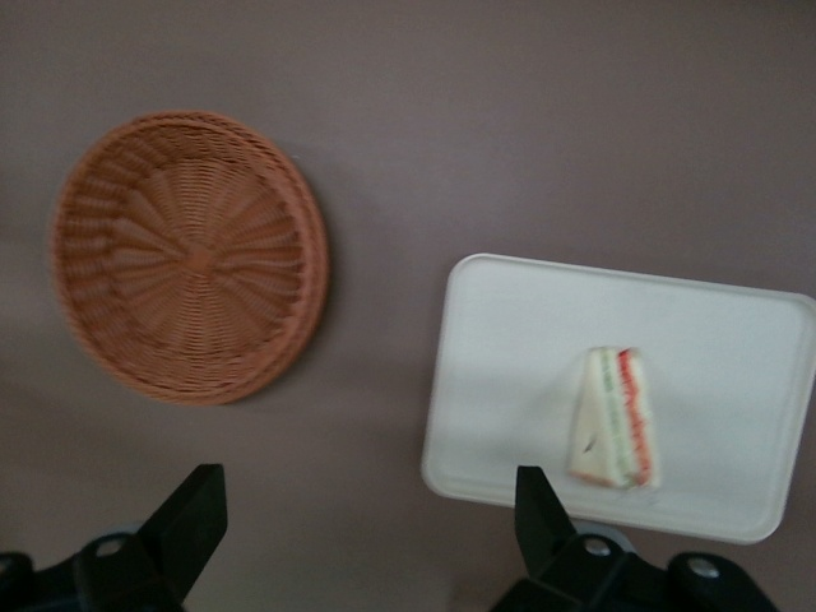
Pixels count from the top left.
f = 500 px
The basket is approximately 11 inches in width.
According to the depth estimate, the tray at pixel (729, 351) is 20 inches from the camera.
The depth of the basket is 21 inches.
